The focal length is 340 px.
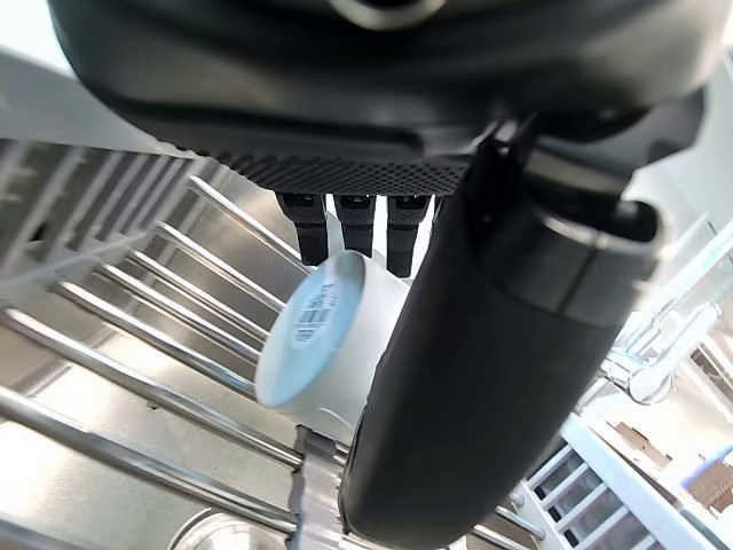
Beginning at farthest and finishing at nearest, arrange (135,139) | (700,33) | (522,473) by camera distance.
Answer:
(135,139) > (522,473) > (700,33)

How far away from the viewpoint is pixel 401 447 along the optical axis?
0.063 meters

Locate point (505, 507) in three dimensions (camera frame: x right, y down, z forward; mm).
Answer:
(101, 176, 278)

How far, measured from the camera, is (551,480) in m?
0.272

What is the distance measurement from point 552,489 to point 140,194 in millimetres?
338

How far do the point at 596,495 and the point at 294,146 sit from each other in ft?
1.004

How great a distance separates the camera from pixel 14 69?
0.070 meters

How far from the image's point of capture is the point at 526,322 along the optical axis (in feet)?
0.154

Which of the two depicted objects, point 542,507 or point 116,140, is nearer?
point 116,140

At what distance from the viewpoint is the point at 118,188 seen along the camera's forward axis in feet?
0.471

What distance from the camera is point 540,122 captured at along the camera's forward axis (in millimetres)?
44

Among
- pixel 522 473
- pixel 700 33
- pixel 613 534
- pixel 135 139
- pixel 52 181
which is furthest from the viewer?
pixel 613 534

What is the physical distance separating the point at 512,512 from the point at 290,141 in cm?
32.5

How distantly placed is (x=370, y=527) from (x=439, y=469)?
0.027m

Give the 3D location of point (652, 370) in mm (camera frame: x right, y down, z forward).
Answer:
(254, 75, 320)

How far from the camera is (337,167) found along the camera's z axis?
0.220 feet

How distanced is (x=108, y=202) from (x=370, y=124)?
15.0 centimetres

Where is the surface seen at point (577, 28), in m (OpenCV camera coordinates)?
(0.020, -0.027, 0.035)

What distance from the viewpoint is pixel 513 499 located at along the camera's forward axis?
11.05 inches

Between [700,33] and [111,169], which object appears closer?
[700,33]

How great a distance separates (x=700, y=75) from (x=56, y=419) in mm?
174

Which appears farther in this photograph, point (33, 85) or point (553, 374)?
point (33, 85)

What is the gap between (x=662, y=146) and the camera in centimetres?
4.3
